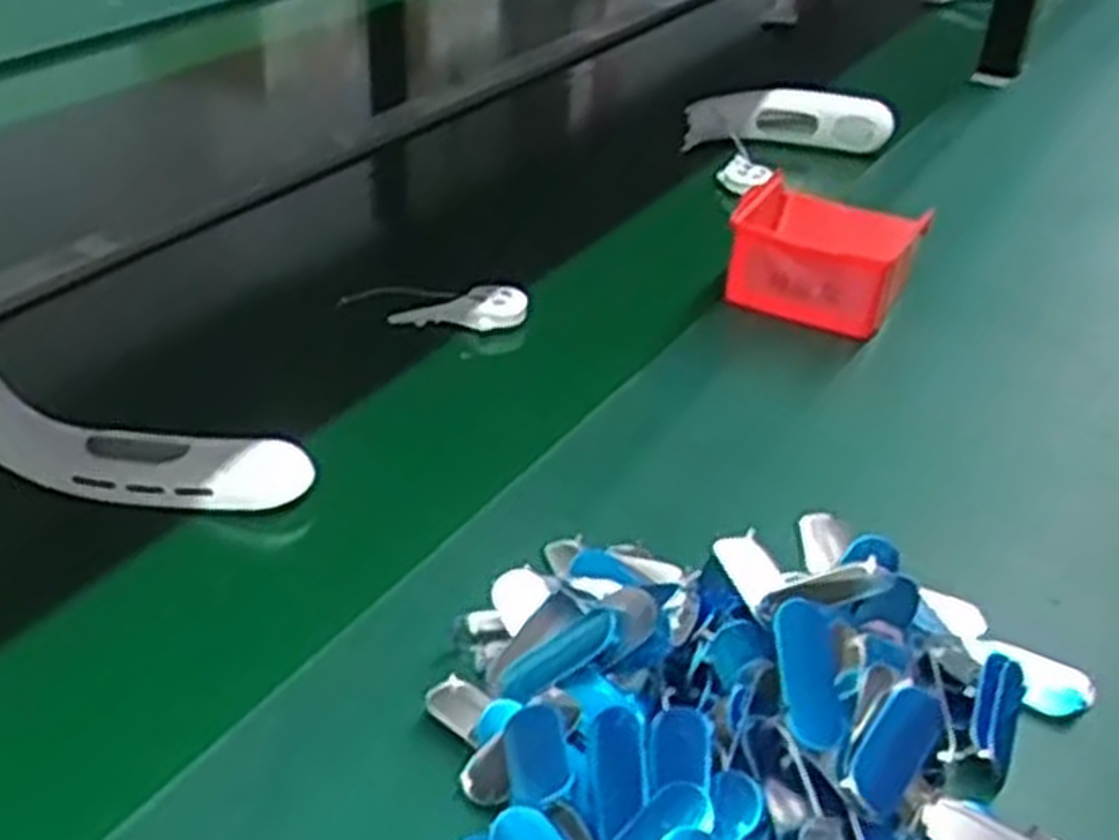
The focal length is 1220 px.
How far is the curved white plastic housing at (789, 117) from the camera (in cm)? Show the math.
Endpoints: (685, 118), (896, 122)
Physical span ~ 20.7 cm
Span in the image = sqrt((896 - 685)**2 + (122 - 118)**2) = 211 px
Depth = focal length * physical span / span in the image = 1220 * 20.7 / 211 = 119.7 cm
